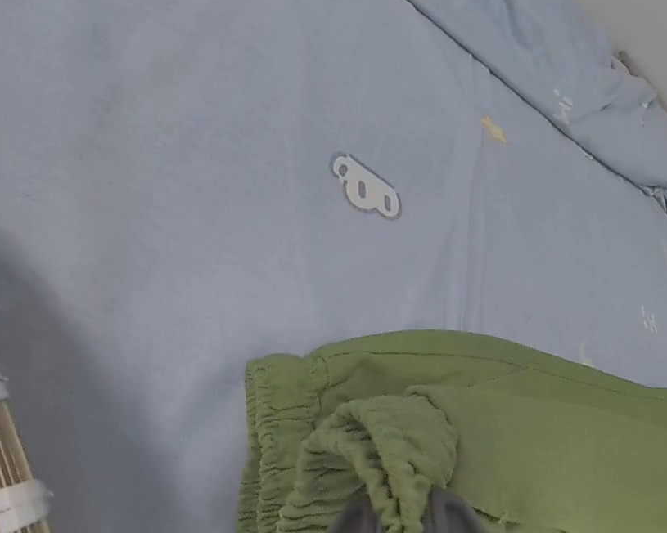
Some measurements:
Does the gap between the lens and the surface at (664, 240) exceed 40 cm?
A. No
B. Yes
B
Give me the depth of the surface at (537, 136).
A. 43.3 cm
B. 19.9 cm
A
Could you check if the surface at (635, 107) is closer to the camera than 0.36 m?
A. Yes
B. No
B
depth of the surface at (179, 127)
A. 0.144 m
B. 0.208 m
B
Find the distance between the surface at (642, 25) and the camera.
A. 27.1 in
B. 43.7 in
B
